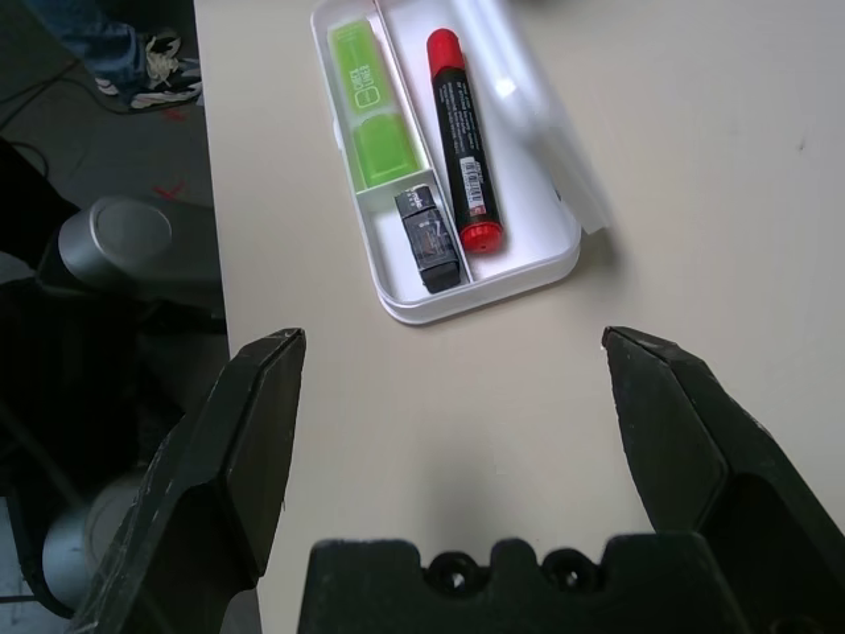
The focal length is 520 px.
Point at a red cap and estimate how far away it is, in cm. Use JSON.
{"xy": [444, 45], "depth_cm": 25.3}
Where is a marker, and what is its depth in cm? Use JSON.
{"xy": [473, 198], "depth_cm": 21.8}
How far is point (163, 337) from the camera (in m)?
1.069
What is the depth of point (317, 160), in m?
0.261
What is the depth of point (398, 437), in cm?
19.9
